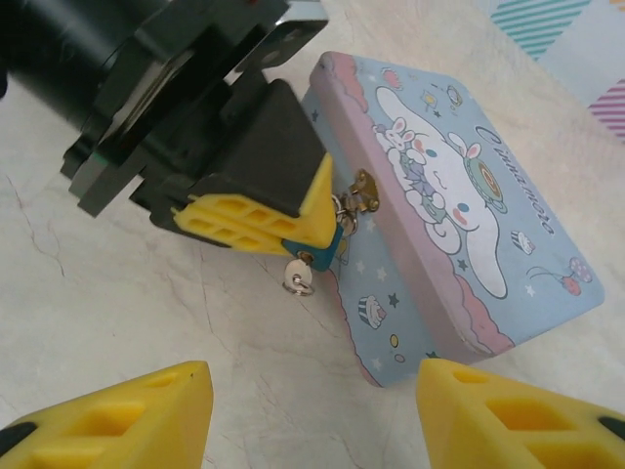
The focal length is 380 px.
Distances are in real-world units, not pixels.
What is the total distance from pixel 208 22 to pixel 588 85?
530 millimetres

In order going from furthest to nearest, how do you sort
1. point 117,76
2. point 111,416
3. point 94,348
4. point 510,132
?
1. point 510,132
2. point 94,348
3. point 117,76
4. point 111,416

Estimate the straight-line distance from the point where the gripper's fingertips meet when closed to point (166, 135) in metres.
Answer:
0.08

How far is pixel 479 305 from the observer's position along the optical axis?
0.531 feet

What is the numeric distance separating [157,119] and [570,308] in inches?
7.76

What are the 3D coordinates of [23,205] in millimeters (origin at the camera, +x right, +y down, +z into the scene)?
(-167, -18, 223)

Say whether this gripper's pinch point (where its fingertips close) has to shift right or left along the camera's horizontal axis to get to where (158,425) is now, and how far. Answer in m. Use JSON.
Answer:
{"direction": "left", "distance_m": 0.027}

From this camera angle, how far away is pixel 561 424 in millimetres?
63

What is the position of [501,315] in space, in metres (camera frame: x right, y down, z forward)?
(0.083, 0.034, 0.163)

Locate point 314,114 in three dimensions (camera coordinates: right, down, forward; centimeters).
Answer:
(0.4, -6.9, 21.9)

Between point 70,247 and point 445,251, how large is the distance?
0.20m

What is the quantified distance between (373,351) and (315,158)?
0.358 ft

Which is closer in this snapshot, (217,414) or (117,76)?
(117,76)

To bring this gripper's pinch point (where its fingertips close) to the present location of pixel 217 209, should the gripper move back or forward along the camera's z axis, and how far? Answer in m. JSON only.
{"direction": "forward", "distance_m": 0.049}

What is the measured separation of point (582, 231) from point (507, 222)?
20.9cm

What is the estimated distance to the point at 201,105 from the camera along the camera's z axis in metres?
0.13

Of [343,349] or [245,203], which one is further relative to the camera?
[343,349]

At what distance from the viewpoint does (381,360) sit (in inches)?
7.86

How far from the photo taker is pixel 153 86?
0.10m

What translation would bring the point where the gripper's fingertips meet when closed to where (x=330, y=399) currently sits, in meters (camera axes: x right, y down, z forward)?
(0.011, 0.058, 0.126)

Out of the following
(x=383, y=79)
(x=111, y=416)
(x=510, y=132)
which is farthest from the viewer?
(x=510, y=132)

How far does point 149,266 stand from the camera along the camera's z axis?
22.7cm

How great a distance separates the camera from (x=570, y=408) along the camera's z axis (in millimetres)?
66

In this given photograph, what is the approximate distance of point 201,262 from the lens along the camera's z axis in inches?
9.31

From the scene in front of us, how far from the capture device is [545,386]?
0.26m

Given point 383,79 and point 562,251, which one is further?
point 383,79

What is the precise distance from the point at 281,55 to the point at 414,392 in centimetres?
21.0
